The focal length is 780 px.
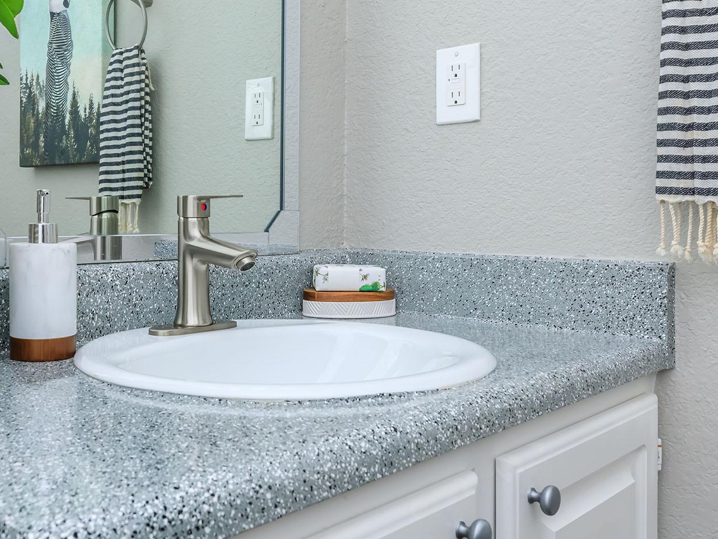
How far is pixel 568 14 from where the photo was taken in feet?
3.92

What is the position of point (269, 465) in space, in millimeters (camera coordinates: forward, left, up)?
(541, 62, -133)

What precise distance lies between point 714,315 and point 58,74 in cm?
94

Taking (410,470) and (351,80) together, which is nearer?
(410,470)

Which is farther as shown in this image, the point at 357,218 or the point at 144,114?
the point at 357,218

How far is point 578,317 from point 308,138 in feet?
1.80

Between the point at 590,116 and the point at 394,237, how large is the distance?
392mm

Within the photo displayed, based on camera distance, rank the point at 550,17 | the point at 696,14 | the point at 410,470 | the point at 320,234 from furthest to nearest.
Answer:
the point at 320,234 > the point at 550,17 > the point at 696,14 > the point at 410,470

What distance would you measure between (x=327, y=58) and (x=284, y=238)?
347mm

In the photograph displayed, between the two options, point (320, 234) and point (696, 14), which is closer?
point (696, 14)

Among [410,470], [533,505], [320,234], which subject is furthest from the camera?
[320,234]

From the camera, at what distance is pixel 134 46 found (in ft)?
3.66

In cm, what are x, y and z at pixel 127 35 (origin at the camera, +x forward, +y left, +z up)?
(111, 34, 34)

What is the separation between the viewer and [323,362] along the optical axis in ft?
3.61

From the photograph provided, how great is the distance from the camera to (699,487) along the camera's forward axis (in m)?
1.14

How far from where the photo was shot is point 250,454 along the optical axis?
0.56m

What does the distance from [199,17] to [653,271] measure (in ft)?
2.54

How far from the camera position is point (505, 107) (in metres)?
1.27

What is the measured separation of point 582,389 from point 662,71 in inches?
17.0

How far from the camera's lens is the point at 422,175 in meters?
1.36

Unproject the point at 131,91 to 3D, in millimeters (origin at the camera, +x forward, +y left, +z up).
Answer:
(1121, 337, 263)

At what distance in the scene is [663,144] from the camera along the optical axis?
1053 millimetres

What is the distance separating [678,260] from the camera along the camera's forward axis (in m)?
1.13
